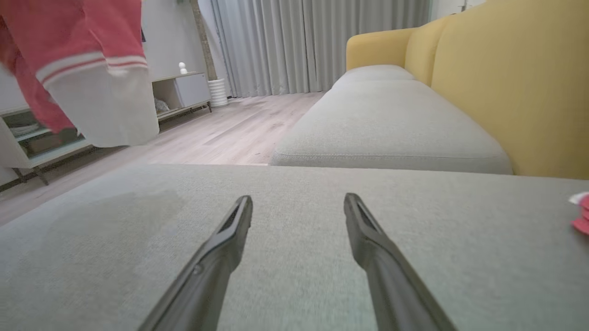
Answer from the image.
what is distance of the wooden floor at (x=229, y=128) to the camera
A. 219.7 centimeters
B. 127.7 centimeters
A
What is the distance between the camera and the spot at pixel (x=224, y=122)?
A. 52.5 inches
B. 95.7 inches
B
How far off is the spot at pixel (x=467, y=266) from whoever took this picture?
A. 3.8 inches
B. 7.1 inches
B
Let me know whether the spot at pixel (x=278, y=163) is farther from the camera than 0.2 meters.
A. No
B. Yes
B
